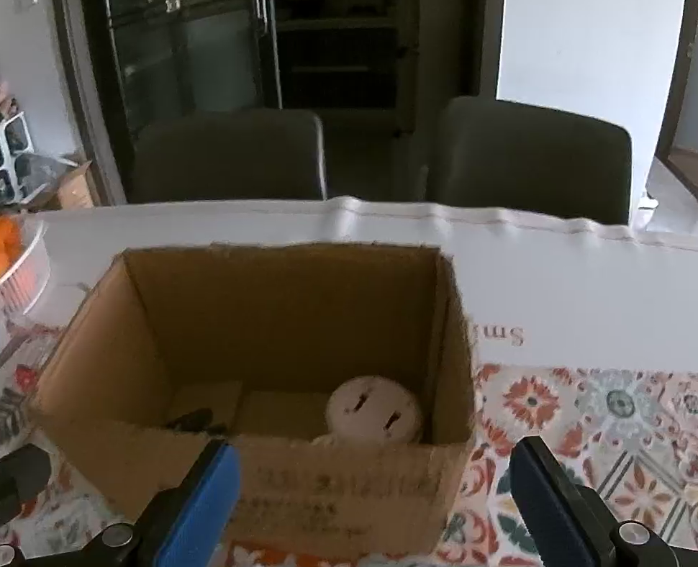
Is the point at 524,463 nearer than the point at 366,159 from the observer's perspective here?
Yes

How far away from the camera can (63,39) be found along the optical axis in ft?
4.113

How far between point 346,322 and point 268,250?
77 millimetres

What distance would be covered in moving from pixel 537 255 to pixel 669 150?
3482mm

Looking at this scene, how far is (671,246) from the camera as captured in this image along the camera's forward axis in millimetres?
543

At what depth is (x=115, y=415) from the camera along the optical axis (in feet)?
0.907

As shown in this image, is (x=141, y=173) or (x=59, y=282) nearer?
(x=59, y=282)

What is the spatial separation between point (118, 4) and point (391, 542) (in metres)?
1.850

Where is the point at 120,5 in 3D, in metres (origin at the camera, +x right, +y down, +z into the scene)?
(-0.868, -1.073, 1.274)

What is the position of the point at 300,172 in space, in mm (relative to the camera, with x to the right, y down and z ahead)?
(-76, -174, 678)

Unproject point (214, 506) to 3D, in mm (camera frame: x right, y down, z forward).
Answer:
(-32, 50, 90)

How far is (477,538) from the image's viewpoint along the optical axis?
265 millimetres

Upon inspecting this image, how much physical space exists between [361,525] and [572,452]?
0.200 meters

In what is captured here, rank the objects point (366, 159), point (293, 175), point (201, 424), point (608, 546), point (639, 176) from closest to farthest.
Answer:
point (608, 546) < point (201, 424) < point (293, 175) < point (639, 176) < point (366, 159)

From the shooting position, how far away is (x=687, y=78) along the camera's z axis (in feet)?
8.088

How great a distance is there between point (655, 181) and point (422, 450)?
3.235 m

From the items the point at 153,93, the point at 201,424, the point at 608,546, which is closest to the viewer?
the point at 608,546

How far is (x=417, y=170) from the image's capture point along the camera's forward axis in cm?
170.5

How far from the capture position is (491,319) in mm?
440

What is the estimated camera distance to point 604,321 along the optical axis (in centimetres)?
42.8

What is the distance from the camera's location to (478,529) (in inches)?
10.63

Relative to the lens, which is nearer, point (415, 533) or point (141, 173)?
point (415, 533)
